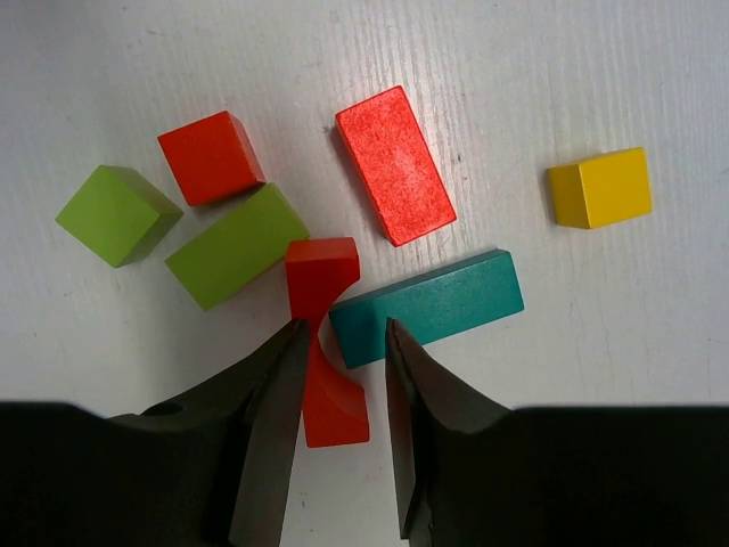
### Would the orange block at (322, 267) have a smaller row number than the red block at (381, 131) in an image array where row 0 is the top?
no

### If you cropped inward from the right edge of this photo, which would be cut off first, the teal bar or the orange block at (322, 267)?
the teal bar

### Trimming the picture strip by strip from its top, does the red block at (381, 131) survive longer than the teal bar?
no

